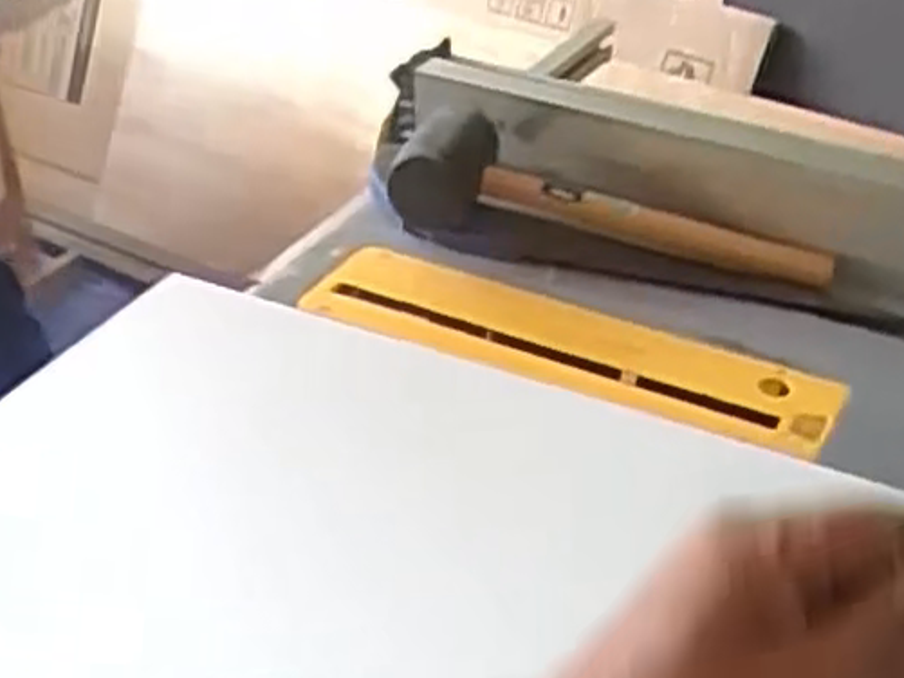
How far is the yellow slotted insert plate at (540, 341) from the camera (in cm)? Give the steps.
Edges: (321, 276), (835, 427)
Actual size ≈ 35.4 cm
Size in the image = sqrt((835 - 321)^2 + (427 - 276)^2) = 536 px
Focal length ≈ 1220 px
Distance = focal length * actual size / size in the image = 1220 * 35.4 / 536 = 80.6 cm
